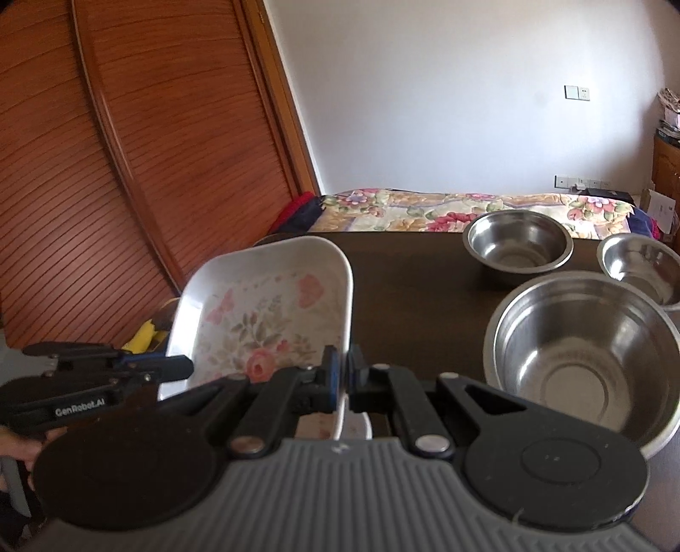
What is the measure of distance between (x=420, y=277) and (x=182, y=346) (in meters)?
0.259

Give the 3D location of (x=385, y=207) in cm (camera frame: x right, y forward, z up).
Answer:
(18.2, 132.6, 30.8)

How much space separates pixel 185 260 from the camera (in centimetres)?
89.5

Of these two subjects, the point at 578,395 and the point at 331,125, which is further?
the point at 331,125

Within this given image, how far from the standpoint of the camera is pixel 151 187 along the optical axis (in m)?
0.754

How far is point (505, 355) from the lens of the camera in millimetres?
207

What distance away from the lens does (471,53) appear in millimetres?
1364

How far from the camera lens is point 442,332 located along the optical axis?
0.278 m

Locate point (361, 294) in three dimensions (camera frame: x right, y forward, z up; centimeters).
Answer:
(2.1, 35.4, -1.8)

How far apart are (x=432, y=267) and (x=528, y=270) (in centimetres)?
12.6

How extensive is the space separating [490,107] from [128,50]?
183.0 centimetres

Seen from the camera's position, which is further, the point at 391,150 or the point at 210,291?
the point at 391,150

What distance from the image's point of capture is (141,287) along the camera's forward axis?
0.784 meters

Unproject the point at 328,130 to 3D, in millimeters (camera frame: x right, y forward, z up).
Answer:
(-104, 2101, 1071)

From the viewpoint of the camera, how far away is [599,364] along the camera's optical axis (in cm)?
18.7

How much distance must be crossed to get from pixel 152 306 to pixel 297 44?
1964 mm

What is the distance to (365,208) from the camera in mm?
1332

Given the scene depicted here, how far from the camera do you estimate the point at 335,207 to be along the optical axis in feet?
4.430

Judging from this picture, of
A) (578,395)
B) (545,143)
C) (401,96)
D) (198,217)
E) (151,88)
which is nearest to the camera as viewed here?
(578,395)

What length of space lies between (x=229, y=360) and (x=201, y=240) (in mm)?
886

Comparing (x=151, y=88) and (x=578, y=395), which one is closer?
(x=578, y=395)

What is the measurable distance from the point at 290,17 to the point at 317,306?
7.734ft

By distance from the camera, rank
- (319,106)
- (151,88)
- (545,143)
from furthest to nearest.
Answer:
(319,106) > (545,143) > (151,88)
